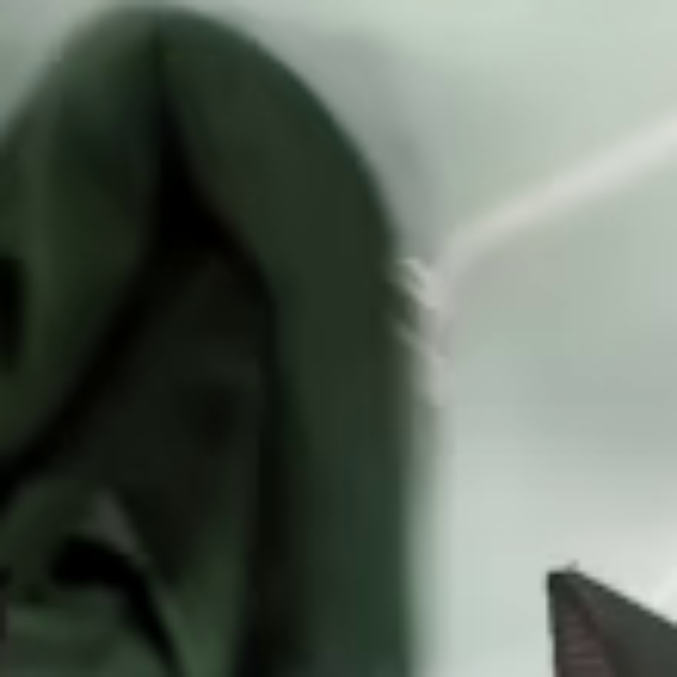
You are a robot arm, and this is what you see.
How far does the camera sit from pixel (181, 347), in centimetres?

Depth: 21.5 centimetres.

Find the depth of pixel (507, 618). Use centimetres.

Roughly 22.4 centimetres from the viewpoint.

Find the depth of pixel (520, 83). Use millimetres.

Depth: 186 millimetres.

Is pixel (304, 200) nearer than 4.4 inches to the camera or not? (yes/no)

No

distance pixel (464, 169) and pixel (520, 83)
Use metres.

The distance is about 0.015 metres.

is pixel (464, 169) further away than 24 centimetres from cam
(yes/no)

No

